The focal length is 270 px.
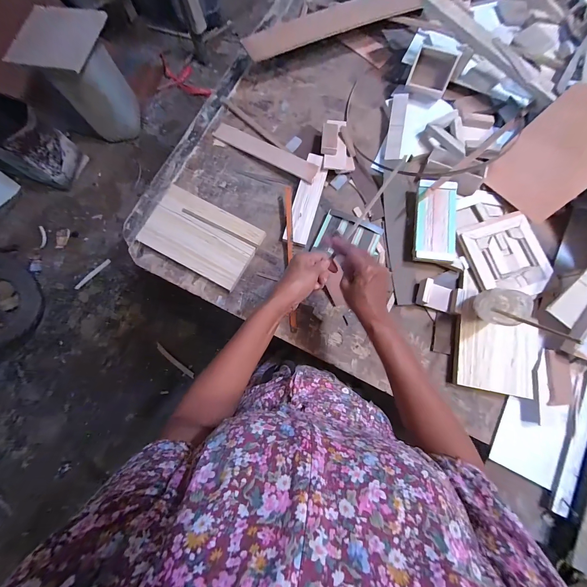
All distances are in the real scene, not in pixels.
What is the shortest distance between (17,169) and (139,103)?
667 mm

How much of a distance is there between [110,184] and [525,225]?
179.0cm

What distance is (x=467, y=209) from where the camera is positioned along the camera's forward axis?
0.570 meters

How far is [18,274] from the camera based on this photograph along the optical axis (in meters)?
1.288

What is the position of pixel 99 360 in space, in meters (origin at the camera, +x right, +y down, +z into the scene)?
(-0.944, 0.324, 1.313)

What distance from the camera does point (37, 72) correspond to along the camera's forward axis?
3.697 ft

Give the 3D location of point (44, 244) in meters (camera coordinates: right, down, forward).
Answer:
(-1.252, -0.247, 1.361)

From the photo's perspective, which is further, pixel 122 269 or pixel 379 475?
pixel 122 269

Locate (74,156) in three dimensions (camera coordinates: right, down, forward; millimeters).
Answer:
(-1105, -690, 1366)

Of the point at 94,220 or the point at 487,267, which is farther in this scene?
the point at 94,220

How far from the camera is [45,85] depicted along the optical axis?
116.8 cm

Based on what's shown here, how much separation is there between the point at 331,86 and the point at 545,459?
0.891 m

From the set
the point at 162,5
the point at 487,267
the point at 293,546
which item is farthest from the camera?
the point at 162,5

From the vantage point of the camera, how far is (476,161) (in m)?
0.552

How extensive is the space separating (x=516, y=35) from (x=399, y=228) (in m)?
0.538

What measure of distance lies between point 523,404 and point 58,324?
175.5 cm

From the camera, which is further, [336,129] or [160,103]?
[160,103]

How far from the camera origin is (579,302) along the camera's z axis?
0.486 metres

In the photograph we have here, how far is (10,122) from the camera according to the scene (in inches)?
46.05

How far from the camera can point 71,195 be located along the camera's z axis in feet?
4.642

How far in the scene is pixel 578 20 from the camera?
1.924ft

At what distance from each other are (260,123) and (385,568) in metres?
0.754

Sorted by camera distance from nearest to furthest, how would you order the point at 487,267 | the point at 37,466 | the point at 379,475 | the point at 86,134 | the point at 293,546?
the point at 293,546, the point at 379,475, the point at 487,267, the point at 37,466, the point at 86,134
